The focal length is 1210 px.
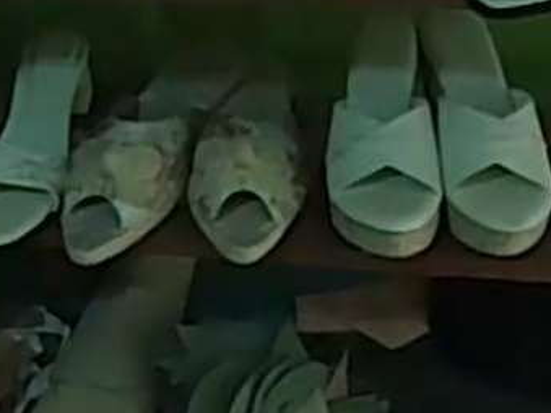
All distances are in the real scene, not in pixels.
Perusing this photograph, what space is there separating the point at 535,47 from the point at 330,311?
0.339 metres

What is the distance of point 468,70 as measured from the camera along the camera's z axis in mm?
956

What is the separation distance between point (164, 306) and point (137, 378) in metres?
0.073

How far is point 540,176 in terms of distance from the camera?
0.898 meters

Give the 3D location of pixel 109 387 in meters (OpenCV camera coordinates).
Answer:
(-0.143, 0.155, 1.041)

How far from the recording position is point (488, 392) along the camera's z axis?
3.624ft

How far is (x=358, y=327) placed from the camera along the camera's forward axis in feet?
3.806

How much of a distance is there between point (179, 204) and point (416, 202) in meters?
0.183

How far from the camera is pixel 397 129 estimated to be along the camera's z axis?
902 millimetres

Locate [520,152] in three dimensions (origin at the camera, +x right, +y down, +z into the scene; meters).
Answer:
(0.179, -0.040, 0.895)

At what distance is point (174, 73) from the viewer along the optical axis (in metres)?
1.070

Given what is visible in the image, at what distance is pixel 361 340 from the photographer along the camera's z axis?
1.147 meters

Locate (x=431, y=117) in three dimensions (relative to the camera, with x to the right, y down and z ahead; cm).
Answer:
(11.7, -6.7, 91.4)

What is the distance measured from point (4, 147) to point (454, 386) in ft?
1.505

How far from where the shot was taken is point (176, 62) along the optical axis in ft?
3.555

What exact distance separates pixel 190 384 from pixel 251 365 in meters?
0.053

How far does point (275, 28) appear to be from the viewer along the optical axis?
1110 mm
